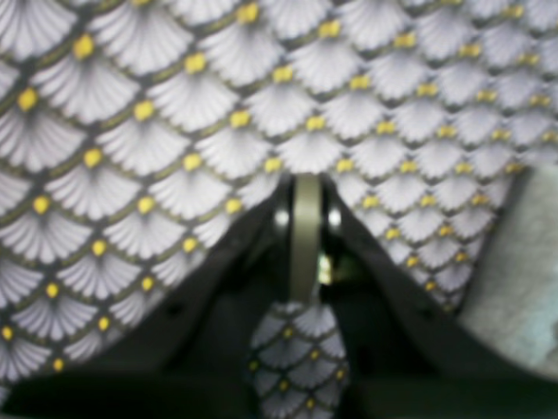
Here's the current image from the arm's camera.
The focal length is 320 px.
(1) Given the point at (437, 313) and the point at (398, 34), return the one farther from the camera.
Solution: The point at (398, 34).
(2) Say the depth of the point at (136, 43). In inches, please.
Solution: 4.9 inches.
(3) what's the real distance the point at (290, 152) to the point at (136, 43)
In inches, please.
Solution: 3.0 inches.
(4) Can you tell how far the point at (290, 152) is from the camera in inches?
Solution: 6.0 inches.
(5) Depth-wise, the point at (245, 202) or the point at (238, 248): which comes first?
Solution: The point at (238, 248).
